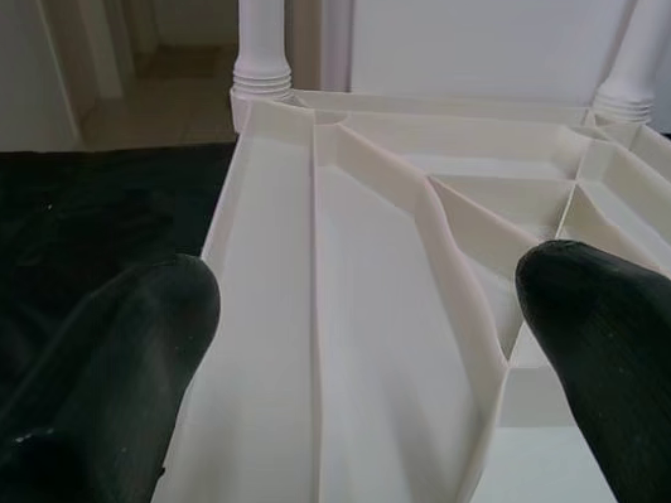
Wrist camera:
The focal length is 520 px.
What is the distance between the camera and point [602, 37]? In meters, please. roughly 0.490 meters
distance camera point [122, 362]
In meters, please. roughly 0.067 meters
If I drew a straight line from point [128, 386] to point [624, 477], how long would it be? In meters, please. roughly 0.069 meters
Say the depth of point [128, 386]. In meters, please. roughly 0.066 meters
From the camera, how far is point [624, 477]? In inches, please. roughly 2.8 inches
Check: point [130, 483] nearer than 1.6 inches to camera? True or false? false
